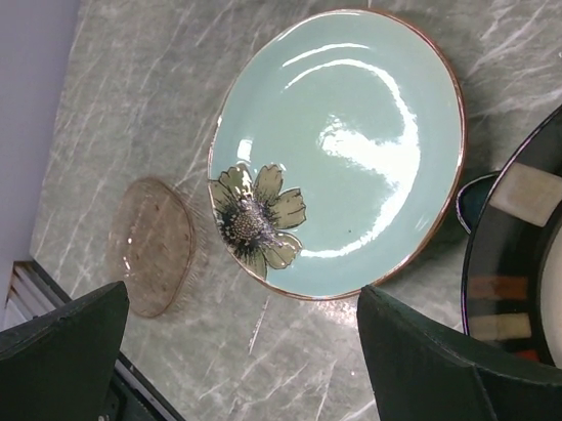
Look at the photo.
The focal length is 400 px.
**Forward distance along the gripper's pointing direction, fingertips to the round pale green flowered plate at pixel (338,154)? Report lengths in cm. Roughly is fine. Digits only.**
15

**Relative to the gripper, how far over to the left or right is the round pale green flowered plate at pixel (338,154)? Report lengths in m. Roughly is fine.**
right: 0.06

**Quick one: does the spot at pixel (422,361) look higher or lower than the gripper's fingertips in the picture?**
lower

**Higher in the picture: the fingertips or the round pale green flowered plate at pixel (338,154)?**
the round pale green flowered plate at pixel (338,154)

